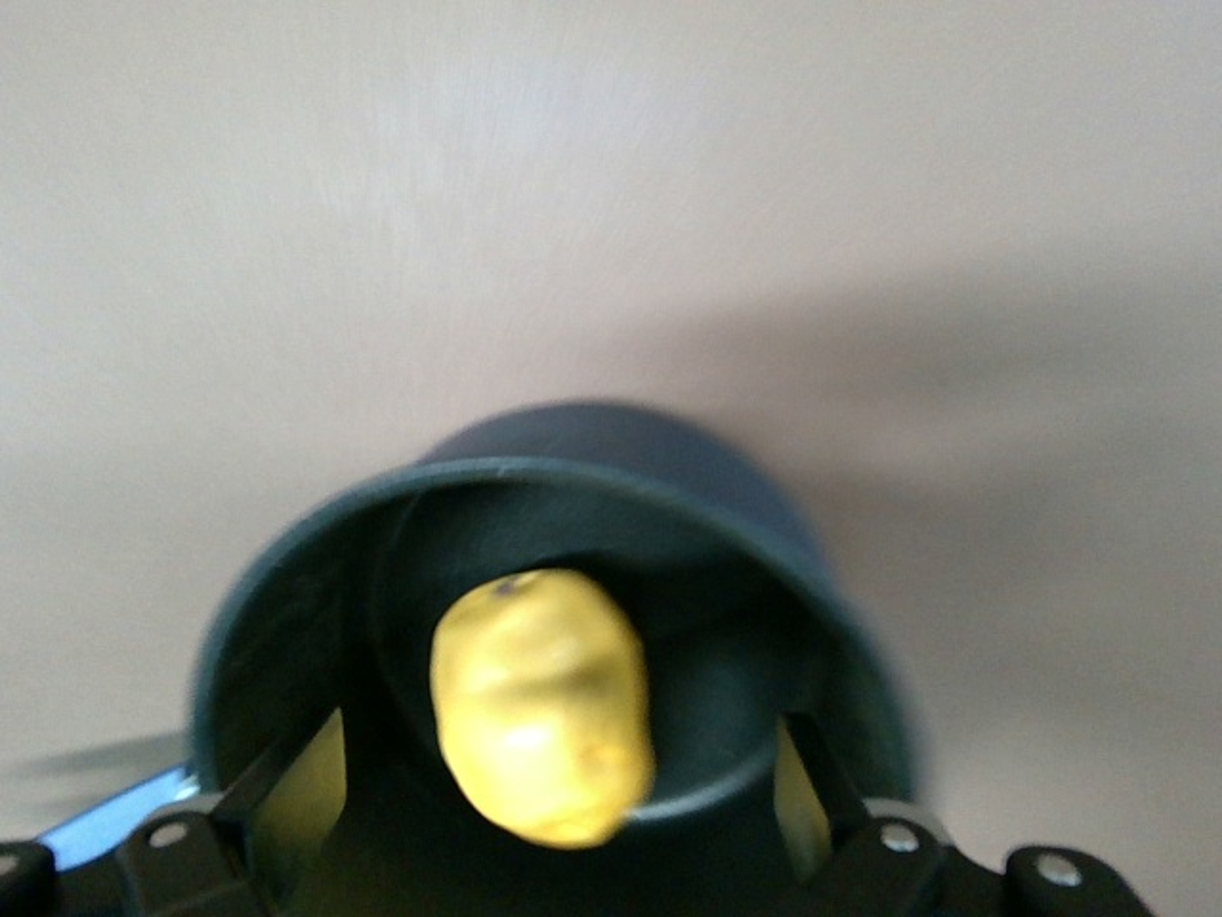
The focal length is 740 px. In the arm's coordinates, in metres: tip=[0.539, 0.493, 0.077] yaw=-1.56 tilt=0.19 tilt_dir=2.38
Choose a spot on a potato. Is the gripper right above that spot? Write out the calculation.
Potato: pixel (543, 703)
Going straight down, the gripper lands at: (591, 651)
Offset right in the picture ≈ -0.011 m
Offset up in the picture ≈ -0.009 m
Picture right, in the arm's axes = (cos(yaw), sin(yaw)) = (cos(-1.56), sin(-1.56)) = (0.011, -1.000)
Picture up, in the arm's axes = (-sin(yaw), cos(yaw)) = (1.000, 0.011)
Move = offset right · picture right + offset up · picture up = -0.011 · (0.011, -1.000) + (-0.009) · (1.000, 0.011) = (-0.009, 0.011) m
Goal = tip + move = (0.539, 0.493) + (-0.009, 0.011) = (0.530, 0.504) m
Distance to move = √((-0.009)² + 0.011²) = 0.014 m
Lined up (within 0.02 m)? 0.014 < 0.02, so yes
